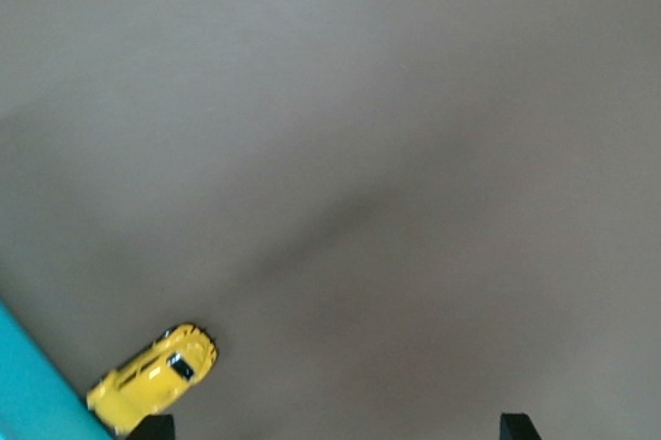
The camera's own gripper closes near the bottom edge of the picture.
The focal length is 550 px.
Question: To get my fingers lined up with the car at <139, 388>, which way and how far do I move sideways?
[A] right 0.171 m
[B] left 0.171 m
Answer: B

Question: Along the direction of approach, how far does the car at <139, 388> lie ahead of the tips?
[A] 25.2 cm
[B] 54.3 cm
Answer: A

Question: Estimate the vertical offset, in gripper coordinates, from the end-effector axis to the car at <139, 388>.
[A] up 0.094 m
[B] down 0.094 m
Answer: B

